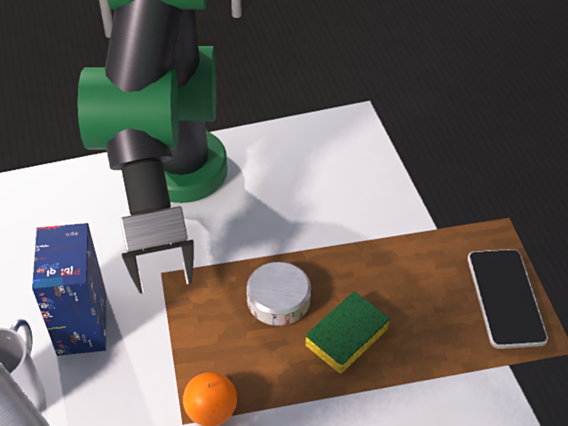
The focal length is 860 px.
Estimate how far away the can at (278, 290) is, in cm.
118.8
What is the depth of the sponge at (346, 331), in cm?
113.9
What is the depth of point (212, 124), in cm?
227.5
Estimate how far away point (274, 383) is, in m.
1.08
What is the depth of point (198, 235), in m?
1.23
